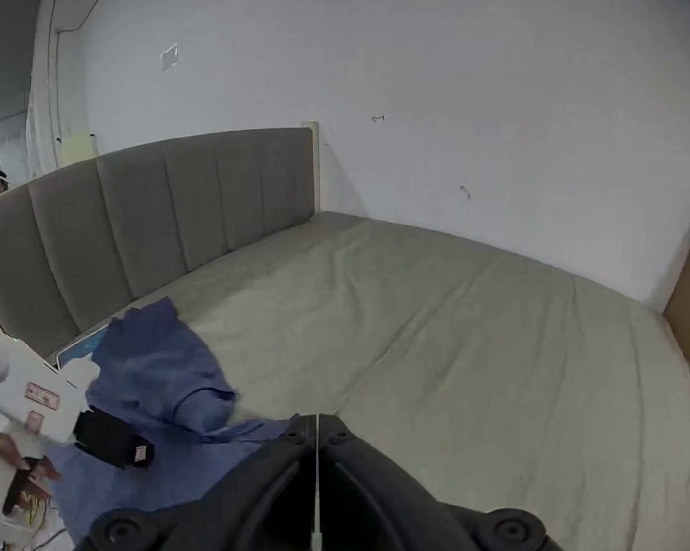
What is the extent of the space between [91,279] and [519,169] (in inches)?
47.52

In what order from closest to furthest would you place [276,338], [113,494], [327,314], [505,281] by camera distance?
[113,494], [276,338], [327,314], [505,281]

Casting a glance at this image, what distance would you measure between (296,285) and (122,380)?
40.5 centimetres

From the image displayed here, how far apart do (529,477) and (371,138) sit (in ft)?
3.480

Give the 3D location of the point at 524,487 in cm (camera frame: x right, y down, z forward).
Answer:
(22.4, 24.1, 22.2)

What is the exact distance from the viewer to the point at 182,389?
321 millimetres

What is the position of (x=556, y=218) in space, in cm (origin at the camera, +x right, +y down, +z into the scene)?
(70.6, -20.4, 75.2)

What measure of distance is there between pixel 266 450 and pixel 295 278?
573 mm

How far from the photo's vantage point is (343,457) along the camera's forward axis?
73 millimetres

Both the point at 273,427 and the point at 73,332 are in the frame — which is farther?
the point at 73,332

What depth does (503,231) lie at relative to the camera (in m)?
0.870

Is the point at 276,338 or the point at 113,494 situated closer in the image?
the point at 113,494

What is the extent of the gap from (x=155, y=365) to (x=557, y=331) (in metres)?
0.778

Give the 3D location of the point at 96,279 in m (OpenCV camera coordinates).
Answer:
(-0.536, -0.007, 0.442)

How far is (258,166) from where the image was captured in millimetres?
810

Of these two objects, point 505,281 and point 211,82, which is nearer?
point 505,281

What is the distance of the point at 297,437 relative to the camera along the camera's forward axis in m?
0.084

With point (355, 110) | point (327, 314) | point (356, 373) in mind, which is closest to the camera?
point (356, 373)

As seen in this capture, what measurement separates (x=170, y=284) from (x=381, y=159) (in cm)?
82.5

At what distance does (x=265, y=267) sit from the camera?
2.253 feet

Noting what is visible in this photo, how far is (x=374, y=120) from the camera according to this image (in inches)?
36.71

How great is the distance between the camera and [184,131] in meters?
1.425

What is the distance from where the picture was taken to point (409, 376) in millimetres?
387
